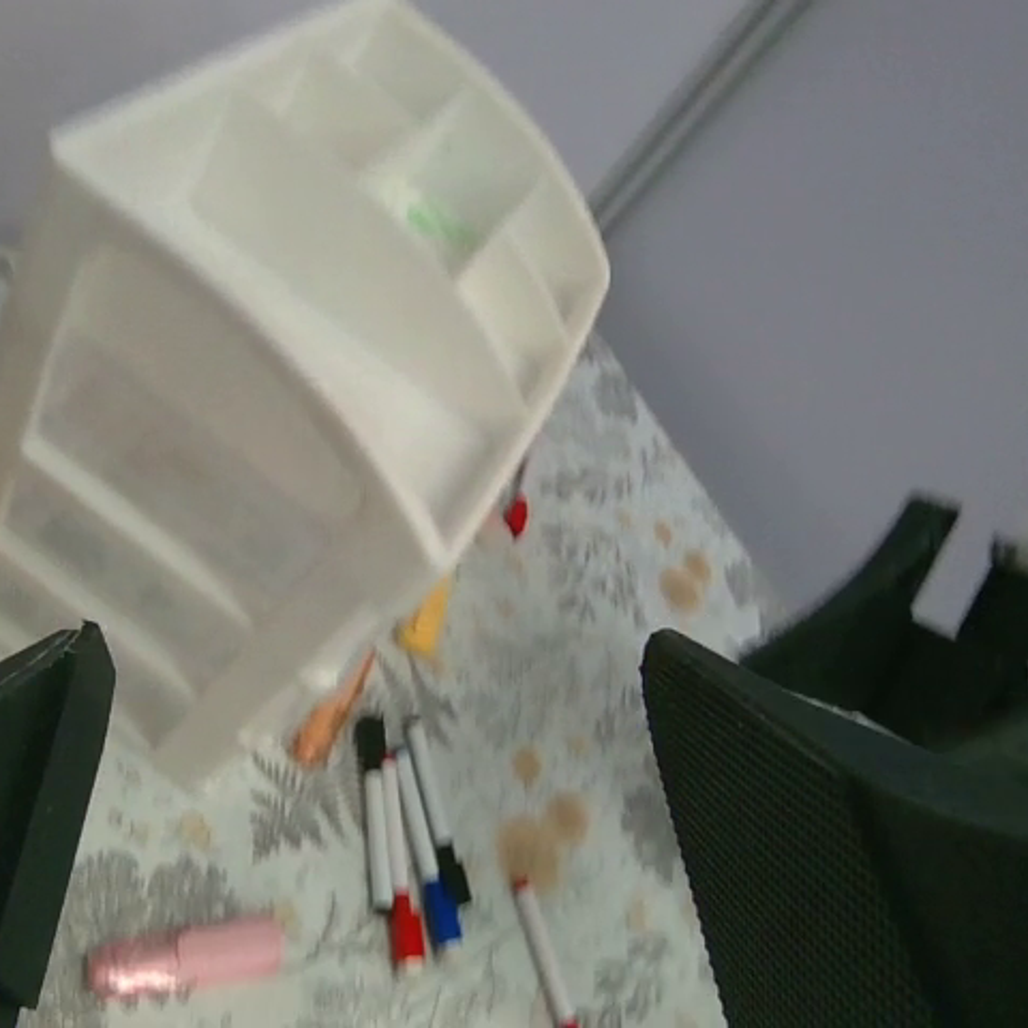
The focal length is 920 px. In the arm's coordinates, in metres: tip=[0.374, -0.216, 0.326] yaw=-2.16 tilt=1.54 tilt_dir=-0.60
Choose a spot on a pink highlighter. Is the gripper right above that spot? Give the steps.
Pink highlighter: at (193, 958)
Spot straight below the gripper: (17, 996)
Gap right in the picture ≈ 0.067 m
Gap up in the picture ≈ 0.018 m
Picture right, in the arm's axes = (cos(yaw), sin(yaw)) = (cos(-2.16), sin(-2.16)) = (-0.556, -0.831)
Picture up, in the arm's axes = (-sin(yaw), cos(yaw)) = (0.831, -0.556)
Move = gap right × picture right + gap up × picture up = 0.067 × (-0.556, -0.831) + 0.018 × (0.831, -0.556) = (-0.022, -0.066) m
Goal = tip + move = (0.374, -0.216) + (-0.022, -0.066) = (0.352, -0.282) m
Length of the move = √((-0.022)² + (-0.066)²) = 0.070 m
Lined up (within 0.02 m)? 0.070 ≥ 0.02, so no
